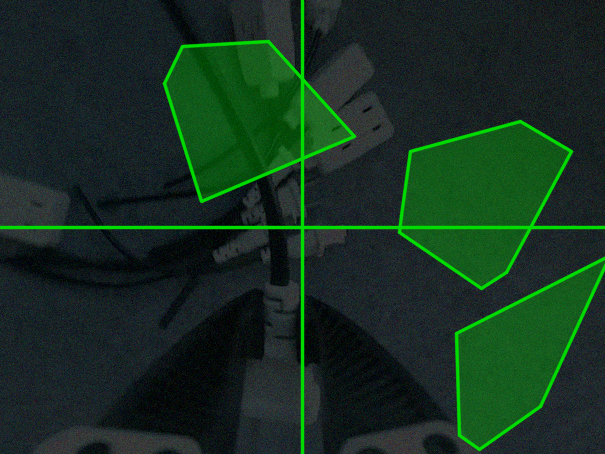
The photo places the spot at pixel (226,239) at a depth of 10.2 inches.
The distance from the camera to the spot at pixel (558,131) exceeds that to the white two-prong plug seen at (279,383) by 6.3 inches.
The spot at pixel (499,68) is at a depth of 11.1 inches.
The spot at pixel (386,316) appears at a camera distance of 10.9 inches.
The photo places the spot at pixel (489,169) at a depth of 11.2 inches.
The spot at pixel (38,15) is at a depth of 9.4 inches.
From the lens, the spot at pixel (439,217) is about 11.0 inches away.
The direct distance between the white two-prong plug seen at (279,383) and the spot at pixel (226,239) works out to 5.5 inches.
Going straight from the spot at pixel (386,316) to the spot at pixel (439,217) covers 2.9 inches.
